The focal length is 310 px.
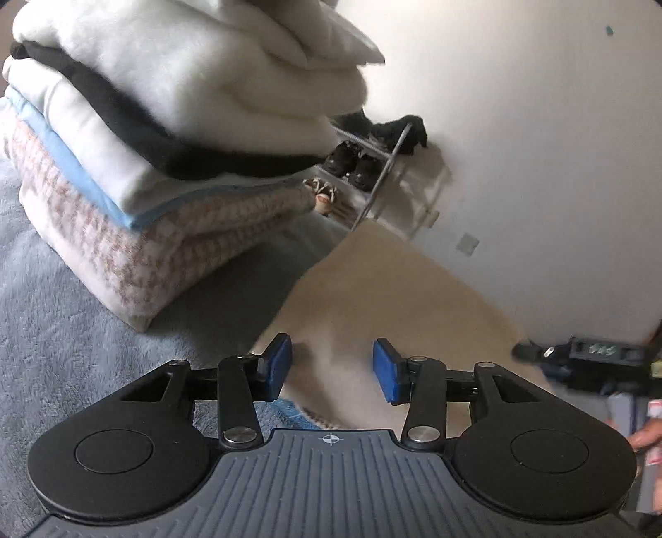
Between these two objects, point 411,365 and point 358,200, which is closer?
point 411,365

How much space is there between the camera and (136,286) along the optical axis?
0.469 feet

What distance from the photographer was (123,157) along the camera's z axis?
105 mm

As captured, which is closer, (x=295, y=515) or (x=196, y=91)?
(x=295, y=515)

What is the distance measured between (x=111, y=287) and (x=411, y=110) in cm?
122.4

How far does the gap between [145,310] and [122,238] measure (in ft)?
0.150

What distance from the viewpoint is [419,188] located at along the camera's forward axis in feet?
3.983

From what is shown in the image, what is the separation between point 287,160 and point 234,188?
0.046 meters

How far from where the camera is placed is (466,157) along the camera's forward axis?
1.088 metres

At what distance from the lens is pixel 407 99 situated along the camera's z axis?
1.069m

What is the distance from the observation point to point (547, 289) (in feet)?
3.871

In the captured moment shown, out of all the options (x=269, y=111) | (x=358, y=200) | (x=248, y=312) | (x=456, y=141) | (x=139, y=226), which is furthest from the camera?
(x=358, y=200)

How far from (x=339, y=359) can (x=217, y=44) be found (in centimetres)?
15.2

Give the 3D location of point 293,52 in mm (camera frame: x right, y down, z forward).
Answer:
(-21, -118, 135)

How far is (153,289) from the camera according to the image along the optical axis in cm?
15.3

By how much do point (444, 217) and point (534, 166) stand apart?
0.450 metres

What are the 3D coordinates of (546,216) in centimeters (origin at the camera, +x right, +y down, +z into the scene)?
(88.6, -23.9, 105.5)

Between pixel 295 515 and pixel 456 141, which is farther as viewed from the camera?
pixel 456 141

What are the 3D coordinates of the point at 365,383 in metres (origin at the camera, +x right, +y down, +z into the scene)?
(0.016, 0.053, 0.143)

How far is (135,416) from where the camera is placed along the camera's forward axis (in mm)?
60

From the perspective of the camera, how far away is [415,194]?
1.233 metres

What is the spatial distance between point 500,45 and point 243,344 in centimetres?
130.9

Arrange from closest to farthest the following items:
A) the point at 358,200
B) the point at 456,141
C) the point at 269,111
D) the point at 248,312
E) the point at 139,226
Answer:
the point at 139,226, the point at 269,111, the point at 248,312, the point at 456,141, the point at 358,200
